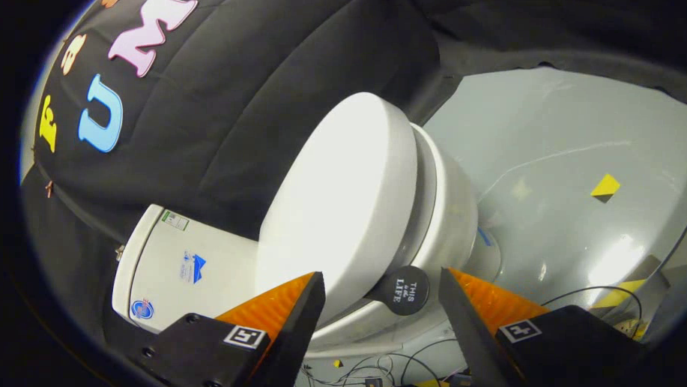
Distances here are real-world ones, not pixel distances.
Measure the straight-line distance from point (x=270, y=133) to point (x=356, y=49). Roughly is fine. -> 40 cm
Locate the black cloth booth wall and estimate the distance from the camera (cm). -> (x=255, y=62), 59 cm
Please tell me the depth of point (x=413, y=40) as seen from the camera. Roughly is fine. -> 64 cm
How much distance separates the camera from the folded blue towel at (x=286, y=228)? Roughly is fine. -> There isn't a folded blue towel in this view.
